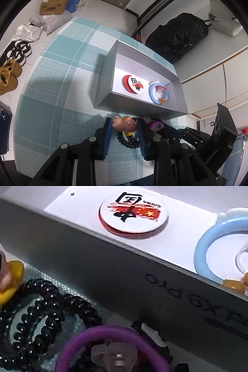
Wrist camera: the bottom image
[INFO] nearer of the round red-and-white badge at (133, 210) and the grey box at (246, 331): grey box
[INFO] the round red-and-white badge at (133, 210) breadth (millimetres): 42
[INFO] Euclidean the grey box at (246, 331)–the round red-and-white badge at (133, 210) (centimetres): 10.8
